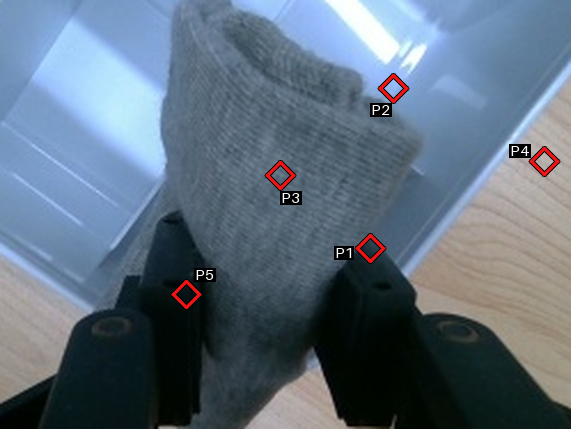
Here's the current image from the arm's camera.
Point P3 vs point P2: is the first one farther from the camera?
No.
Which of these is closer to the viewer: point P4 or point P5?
Point P5.
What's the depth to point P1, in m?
0.09 metres.
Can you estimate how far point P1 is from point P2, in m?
0.13 metres.
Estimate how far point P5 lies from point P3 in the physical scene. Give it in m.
0.02 metres.
